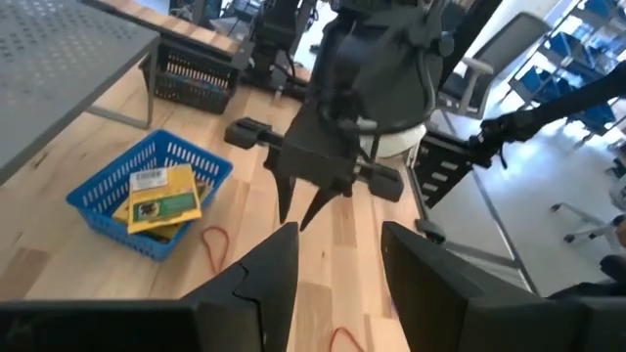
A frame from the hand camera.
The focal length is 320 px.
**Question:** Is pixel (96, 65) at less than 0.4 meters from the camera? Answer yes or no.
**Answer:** yes

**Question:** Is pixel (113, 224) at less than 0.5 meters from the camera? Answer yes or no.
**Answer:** yes

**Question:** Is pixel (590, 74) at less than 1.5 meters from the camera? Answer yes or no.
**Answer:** no

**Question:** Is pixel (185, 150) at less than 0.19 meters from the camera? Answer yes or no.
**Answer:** no

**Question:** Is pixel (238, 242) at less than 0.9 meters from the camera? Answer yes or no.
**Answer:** yes

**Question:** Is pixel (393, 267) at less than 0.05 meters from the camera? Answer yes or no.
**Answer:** no

